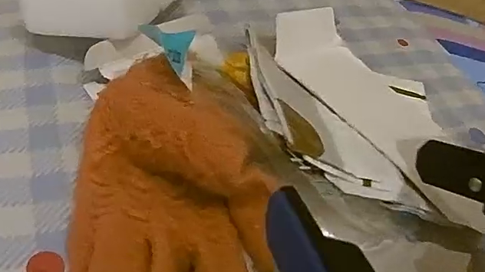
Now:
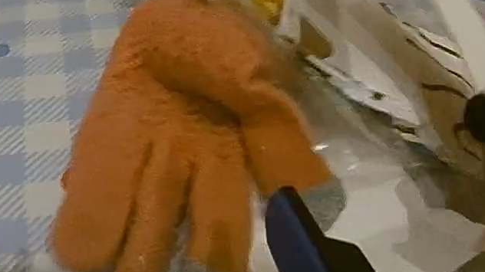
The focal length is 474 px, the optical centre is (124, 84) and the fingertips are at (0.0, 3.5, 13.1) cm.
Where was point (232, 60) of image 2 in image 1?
[218, 154]
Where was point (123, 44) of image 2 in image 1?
[95, 132]
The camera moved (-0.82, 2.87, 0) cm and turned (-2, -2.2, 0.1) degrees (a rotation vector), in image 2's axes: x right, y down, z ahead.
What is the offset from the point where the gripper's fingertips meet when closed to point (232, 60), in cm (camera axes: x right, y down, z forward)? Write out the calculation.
In image 1: (218, 154)
Lens distortion: small
With the camera's turn undone = (218, 154) rotated by (2, 2.2, -0.1) degrees = (237, 138)
Disparity in y = 138 − 60 = 78 px
Pixels from centre = 138 − 84 = 54 px
Depth = (focal length × move down − pixels from centre × move ahead) ÷ disparity = (474 × 2.87 − 54 × 0) ÷ 78 = (1360.38 − 0) ÷ 78 = 1360.38 ÷ 78 = 17.4 cm
Right of the camera = (x − centre x) × depth ÷ focal length = (232 − 124) × 17.4 ÷ 474 = 4.0 cm
Down from the camera = (y − centre y) × depth ÷ focal length = (60 − 84) × 17.4 ÷ 474 = -0.9 cm
Offset = (right, down, depth) − fingertips = (4.0, -0.9, 17.4) − (0.0, 3.5, 13.1) = (4.0, -4.4, 4.3) cm
Is that point where the fingertips would close? no
